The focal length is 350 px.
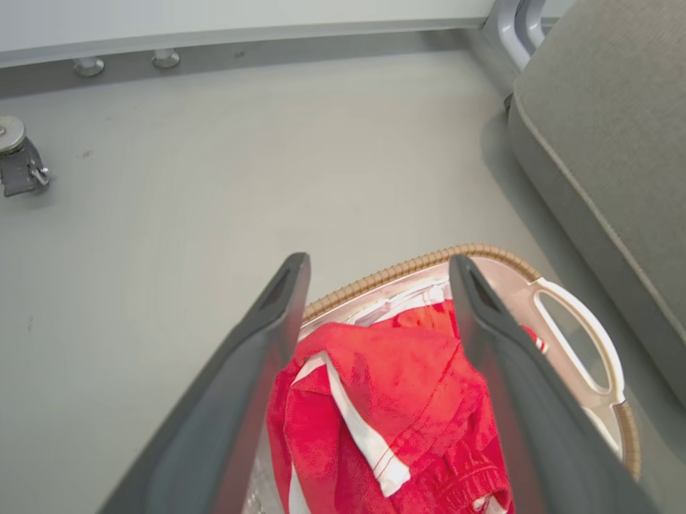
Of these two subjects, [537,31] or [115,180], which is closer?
[115,180]

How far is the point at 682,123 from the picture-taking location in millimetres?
289

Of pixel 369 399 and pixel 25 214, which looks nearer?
pixel 369 399

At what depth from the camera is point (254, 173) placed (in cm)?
45.5

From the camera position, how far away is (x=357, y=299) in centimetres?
27.5

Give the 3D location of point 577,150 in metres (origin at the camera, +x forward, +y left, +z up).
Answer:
(0.395, -0.281, 0.127)

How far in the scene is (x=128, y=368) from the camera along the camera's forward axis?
0.345 meters

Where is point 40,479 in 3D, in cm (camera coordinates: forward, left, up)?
(29.9, 25.2, -18.6)

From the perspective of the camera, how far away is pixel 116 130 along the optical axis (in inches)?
17.38

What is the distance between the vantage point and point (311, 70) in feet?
1.830

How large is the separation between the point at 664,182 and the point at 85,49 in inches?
26.67

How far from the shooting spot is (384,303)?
0.966 ft

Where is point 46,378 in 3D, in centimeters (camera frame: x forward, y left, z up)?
(33.1, 26.9, -11.0)

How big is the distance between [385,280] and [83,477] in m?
0.305

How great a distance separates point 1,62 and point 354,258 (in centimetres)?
46.5

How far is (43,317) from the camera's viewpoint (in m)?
0.351

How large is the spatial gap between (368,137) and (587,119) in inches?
11.21

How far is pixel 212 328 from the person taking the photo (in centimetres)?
37.3

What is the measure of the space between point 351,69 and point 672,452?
0.699 meters

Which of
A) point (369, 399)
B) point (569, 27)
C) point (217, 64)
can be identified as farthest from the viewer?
point (217, 64)

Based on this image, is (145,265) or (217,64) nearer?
(145,265)

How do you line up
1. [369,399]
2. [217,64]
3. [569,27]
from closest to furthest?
[369,399] → [569,27] → [217,64]

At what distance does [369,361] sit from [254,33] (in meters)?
0.497
